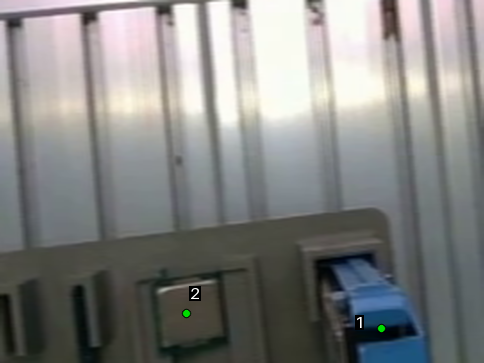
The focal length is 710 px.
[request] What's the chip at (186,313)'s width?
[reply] 1.3 inches
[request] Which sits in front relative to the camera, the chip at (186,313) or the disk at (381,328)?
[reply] the disk
